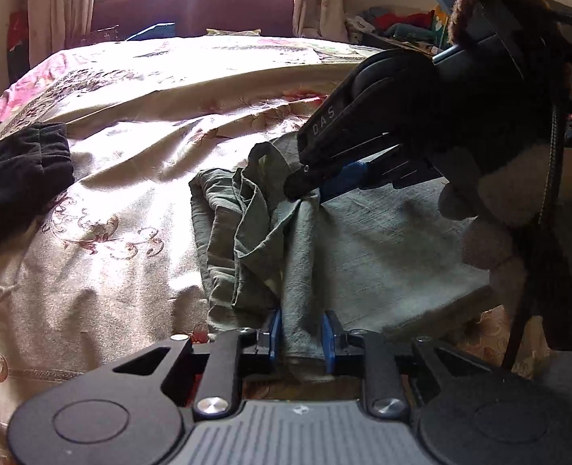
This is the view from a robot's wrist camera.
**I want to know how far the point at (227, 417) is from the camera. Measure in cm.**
About 5.6 centimetres.

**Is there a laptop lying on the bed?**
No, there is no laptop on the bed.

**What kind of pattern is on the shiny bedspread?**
It has a floral pattern with curling, vine-like lines.

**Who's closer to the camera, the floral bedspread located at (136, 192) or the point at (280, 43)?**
The floral bedspread located at (136, 192).

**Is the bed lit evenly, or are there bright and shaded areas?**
There are bright and shaded areas across the bed.

